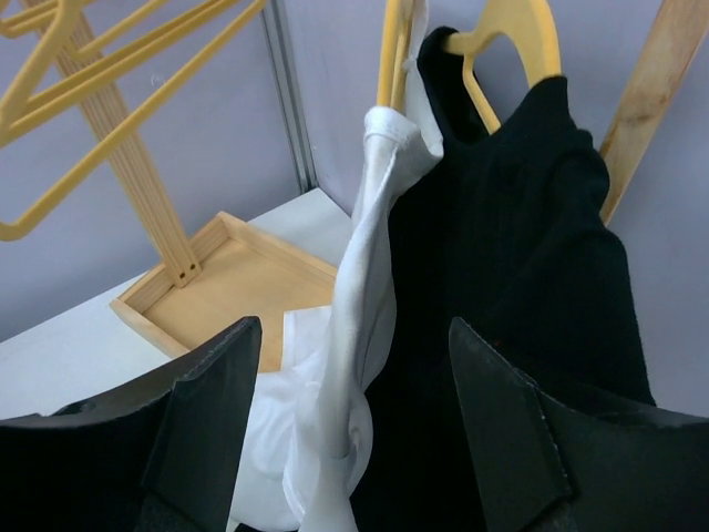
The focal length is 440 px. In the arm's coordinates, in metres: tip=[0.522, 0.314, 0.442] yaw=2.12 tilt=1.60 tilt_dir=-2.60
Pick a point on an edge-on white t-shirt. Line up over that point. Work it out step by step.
Edge-on white t-shirt: pixel (366, 288)
Where the gripper would land: (354, 336)
Gap right in the picture ~ 0.004 m
Gap up in the picture ~ 0.018 m
Picture right, in the arm's axes = (cos(yaw), sin(yaw)) = (cos(2.12), sin(2.12)) = (-0.522, 0.853)
Picture up, in the arm's axes = (-sin(yaw), cos(yaw)) = (-0.853, -0.522)
Move = gap right * picture right + gap up * picture up = 0.004 * (-0.522, 0.853) + 0.018 * (-0.853, -0.522) = (-0.017, -0.006) m
New position = tip + move = (0.522, 0.314) + (-0.017, -0.006) = (0.505, 0.308) m
Distance to move = sqrt((-0.017)**2 + (-0.006)**2) = 0.018 m
Lined up before the move (within 0.02 m)? 0.018 < 0.02, so yes
